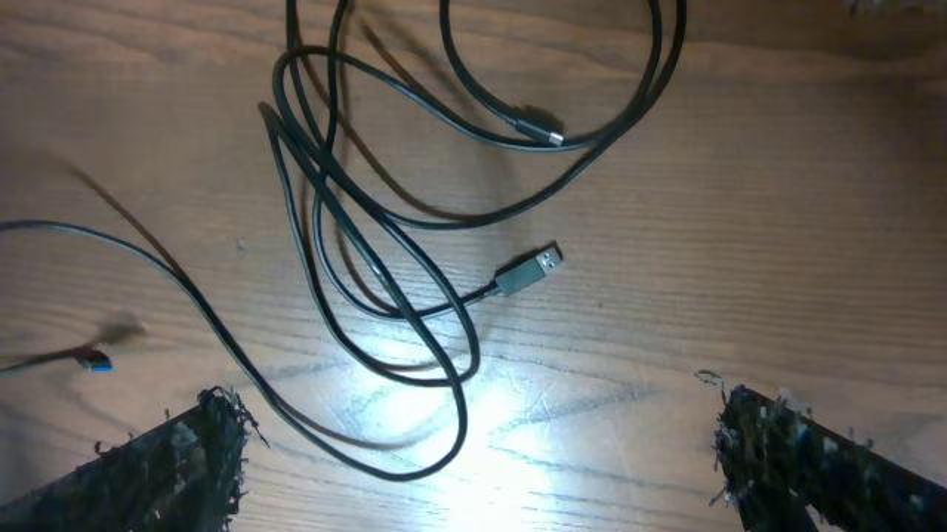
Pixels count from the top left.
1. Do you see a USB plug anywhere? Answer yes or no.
Yes.
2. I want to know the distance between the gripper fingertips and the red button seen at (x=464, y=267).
No red button in view, so I can't say.
